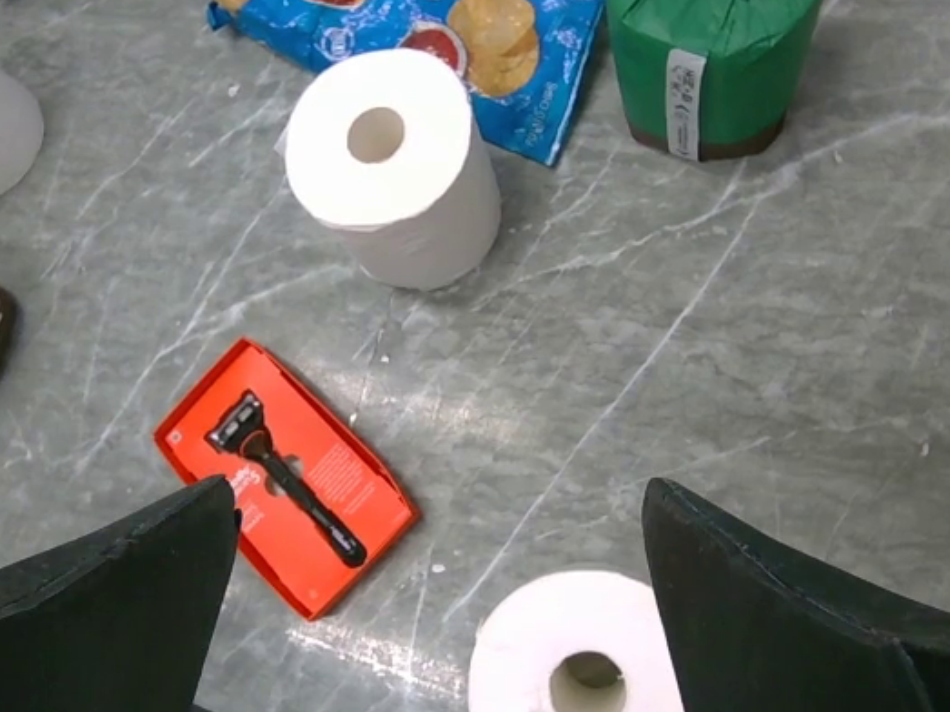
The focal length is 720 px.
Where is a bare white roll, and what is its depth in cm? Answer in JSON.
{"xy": [385, 157], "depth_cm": 41.6}
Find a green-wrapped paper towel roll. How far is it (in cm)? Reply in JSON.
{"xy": [709, 48], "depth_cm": 35.6}
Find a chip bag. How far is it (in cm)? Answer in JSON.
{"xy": [514, 35], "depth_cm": 47.8}
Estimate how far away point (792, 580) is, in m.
0.091
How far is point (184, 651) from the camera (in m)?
0.123
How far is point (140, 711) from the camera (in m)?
0.107
